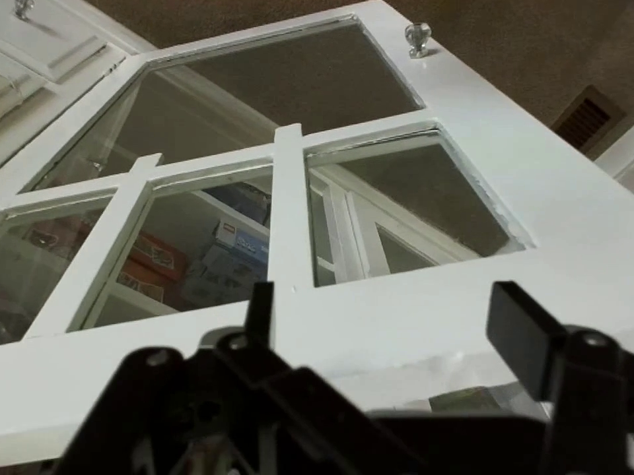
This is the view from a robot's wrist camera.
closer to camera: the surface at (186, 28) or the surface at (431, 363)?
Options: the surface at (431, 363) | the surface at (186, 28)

the surface at (431, 363)

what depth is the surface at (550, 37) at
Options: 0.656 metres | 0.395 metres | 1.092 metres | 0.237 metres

1.092 metres

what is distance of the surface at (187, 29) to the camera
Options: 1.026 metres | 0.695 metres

1.026 metres

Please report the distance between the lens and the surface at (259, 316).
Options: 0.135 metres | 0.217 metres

0.135 metres

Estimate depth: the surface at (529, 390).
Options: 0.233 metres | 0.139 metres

0.139 metres

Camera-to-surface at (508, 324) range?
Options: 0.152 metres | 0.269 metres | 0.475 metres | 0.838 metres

0.152 metres

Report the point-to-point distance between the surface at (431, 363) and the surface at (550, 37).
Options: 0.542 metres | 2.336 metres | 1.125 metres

1.125 metres

